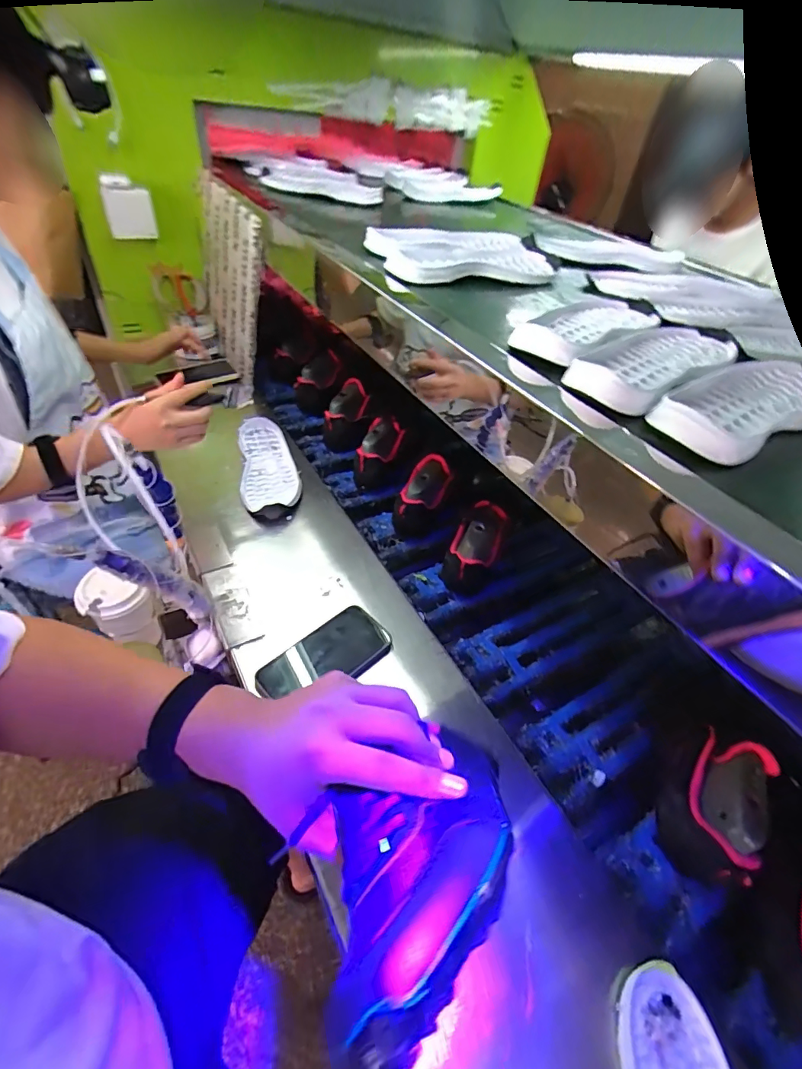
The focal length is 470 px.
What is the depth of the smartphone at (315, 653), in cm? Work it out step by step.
Opposite edges: (264, 697), (375, 620)
Actual span parallel to the image plane ≈ 16.7 cm
Apparent span = sqrt((375 - 264)^2 + (697 - 620)^2) = 135 px
Distance from the camera = focal length * actual span / apparent span = 470 * 16.7 / 135 = 58.1 cm
